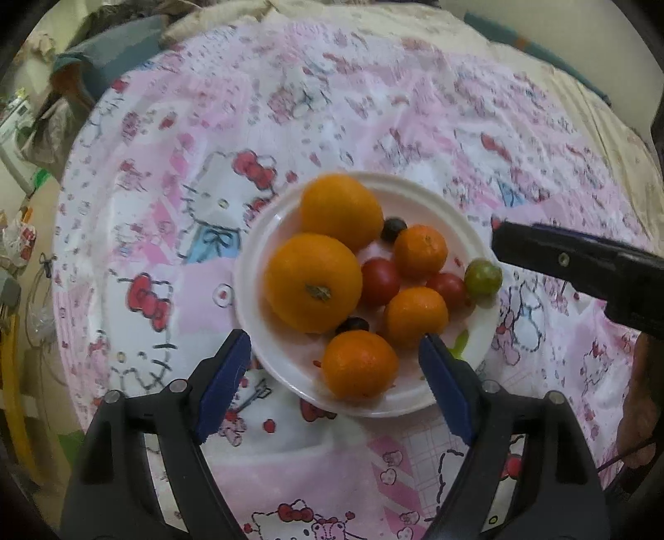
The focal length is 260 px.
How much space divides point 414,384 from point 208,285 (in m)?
0.159

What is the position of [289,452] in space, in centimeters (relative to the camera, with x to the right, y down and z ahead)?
(-2.9, 12.1, 13.2)

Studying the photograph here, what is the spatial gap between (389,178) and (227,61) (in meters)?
0.395

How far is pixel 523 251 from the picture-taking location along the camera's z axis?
90 millimetres

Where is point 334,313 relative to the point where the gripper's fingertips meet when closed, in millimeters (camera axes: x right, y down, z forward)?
(1, -8, 15)

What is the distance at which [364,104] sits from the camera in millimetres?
313

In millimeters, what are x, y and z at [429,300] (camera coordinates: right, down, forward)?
(60, 21, 151)

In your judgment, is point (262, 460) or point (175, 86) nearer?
point (262, 460)

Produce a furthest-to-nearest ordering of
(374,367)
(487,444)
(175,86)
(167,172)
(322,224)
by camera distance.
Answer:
1. (175,86)
2. (167,172)
3. (322,224)
4. (374,367)
5. (487,444)

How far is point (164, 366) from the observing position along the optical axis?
13.4 cm

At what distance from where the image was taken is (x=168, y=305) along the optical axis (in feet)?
0.511

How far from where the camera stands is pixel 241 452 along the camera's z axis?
128 millimetres

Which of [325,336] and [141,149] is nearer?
[325,336]

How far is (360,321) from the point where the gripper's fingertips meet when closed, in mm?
40

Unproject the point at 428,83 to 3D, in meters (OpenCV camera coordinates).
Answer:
(0.165, -0.318, 0.340)

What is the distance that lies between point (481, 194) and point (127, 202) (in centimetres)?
36.1

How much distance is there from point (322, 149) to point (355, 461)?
0.271 metres

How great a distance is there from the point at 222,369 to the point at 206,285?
10.7 cm

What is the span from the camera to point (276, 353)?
5.87 inches

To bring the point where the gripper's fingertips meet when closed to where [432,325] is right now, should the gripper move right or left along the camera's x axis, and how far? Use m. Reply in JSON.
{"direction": "right", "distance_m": 0.062}

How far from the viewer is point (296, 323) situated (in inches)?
5.95

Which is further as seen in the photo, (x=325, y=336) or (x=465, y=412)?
(x=325, y=336)

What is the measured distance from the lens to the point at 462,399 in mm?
66

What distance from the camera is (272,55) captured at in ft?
1.057

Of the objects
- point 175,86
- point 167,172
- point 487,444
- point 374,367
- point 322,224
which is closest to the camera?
point 487,444

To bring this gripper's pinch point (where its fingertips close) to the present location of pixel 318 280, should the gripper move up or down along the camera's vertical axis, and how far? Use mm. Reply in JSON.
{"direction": "up", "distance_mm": 27}

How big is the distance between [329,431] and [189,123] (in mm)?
349
